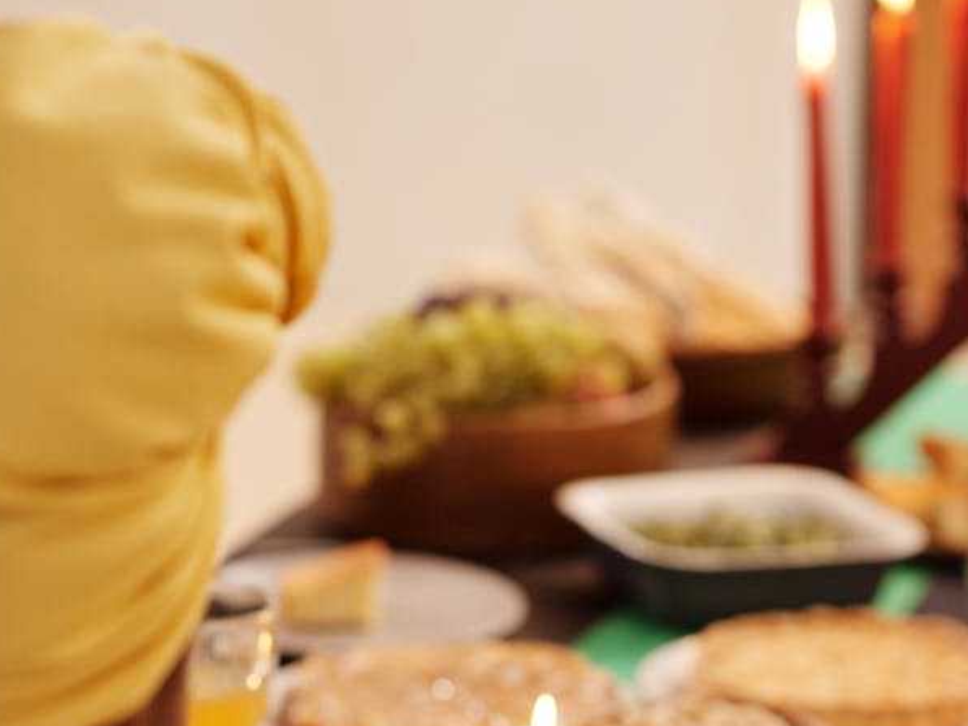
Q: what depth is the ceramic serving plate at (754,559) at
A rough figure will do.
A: It's roughly 226 centimetres from the lens.
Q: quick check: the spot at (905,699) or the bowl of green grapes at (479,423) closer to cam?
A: Pretty sure it's the spot at (905,699).
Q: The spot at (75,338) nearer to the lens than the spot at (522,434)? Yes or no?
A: Yes.
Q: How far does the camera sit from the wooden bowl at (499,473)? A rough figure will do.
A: Estimated at 243 centimetres.
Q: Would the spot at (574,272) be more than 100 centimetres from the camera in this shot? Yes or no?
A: Yes.
